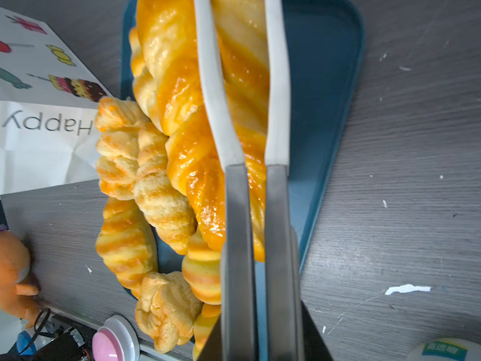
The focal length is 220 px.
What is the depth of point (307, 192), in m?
0.204
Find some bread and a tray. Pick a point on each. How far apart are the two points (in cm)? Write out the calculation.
Bread: at (168, 306), depth ≈ 24.4 cm
Tray: at (323, 20), depth ≈ 17.6 cm
Offset across the image ≈ 29.2 cm
Depth offset = 24.4 - 17.6 = 6.8 cm
Straight-line distance = √(offset across the image² + depth offset²) = √(29.2² + 6.8²) = 30.0 cm
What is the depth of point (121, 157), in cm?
24.9
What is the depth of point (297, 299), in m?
0.062
